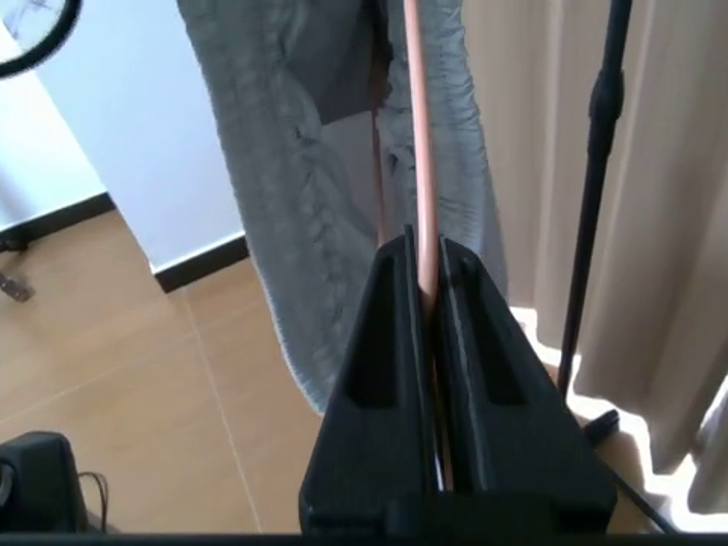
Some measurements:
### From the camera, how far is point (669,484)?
Close to 92.8 cm.

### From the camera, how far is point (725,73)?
Close to 54.4 cm.

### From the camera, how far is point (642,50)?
Close to 63.3 cm.

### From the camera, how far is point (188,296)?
Close to 173.4 cm.

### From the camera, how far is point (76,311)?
Close to 181.6 cm.

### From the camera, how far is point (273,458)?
Close to 119.9 cm.

